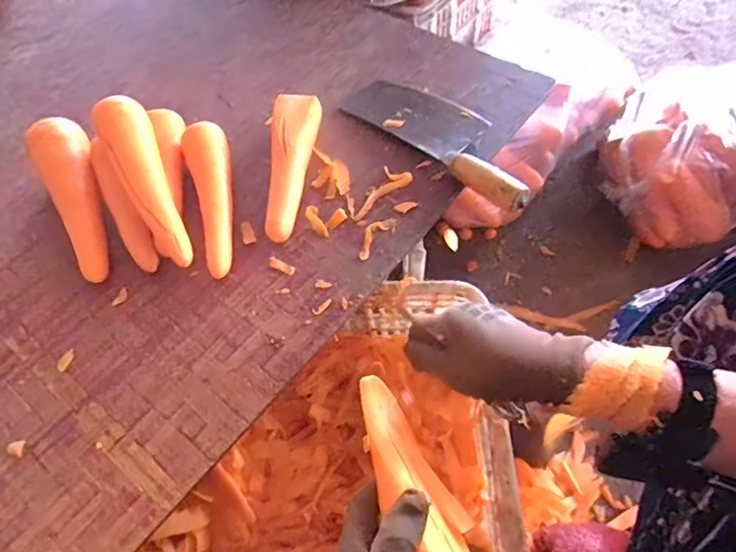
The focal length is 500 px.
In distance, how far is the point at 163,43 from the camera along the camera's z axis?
0.728 m

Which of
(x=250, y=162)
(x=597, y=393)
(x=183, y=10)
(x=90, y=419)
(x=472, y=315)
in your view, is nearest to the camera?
(x=597, y=393)

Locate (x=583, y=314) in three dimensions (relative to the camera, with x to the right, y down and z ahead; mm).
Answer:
(364, 65, 855)

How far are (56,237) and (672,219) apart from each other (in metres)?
0.876

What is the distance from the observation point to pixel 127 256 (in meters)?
0.525

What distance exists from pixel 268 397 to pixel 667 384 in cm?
30.9

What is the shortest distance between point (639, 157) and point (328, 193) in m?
0.558

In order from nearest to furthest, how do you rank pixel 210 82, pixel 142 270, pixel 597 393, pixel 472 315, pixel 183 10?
1. pixel 597 393
2. pixel 472 315
3. pixel 142 270
4. pixel 210 82
5. pixel 183 10

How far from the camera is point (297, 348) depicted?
1.547 ft

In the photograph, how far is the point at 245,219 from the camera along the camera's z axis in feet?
1.813

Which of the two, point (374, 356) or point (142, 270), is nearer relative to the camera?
point (142, 270)

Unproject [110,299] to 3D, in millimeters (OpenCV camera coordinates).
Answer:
(-261, 23, 509)

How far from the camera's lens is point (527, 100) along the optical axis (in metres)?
0.614

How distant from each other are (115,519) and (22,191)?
0.416m

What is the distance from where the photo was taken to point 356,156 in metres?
0.593

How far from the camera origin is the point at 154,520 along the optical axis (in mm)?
401

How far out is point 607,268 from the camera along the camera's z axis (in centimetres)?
89.9

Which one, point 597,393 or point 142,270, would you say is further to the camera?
point 142,270

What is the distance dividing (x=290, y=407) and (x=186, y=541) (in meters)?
0.181

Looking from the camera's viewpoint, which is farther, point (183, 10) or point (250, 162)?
point (183, 10)

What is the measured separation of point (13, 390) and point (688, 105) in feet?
3.138

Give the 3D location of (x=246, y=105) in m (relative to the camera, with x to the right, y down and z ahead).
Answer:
(-0.158, -0.220, 0.658)

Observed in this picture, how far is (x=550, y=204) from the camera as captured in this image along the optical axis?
38.52 inches
